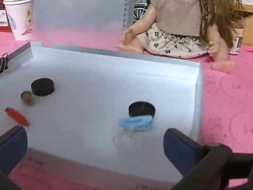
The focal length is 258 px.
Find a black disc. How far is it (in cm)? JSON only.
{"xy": [43, 86], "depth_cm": 36.0}
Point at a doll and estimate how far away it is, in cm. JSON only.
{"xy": [187, 0], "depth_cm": 42.7}
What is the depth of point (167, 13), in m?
0.46
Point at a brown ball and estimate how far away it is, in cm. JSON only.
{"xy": [27, 97], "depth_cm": 33.3}
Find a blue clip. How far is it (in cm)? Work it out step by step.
Location: (135, 123)
Edge pixels: (118, 125), (152, 122)
Apparent size = sqrt((152 - 118)^2 + (125 - 122)^2) = 34 px
Physical size ≈ 3.8 cm
Depth = focal length * physical size / apparent size = 258 * 3.8 / 34 = 28.8 cm
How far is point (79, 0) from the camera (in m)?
0.52
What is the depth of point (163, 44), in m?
0.48
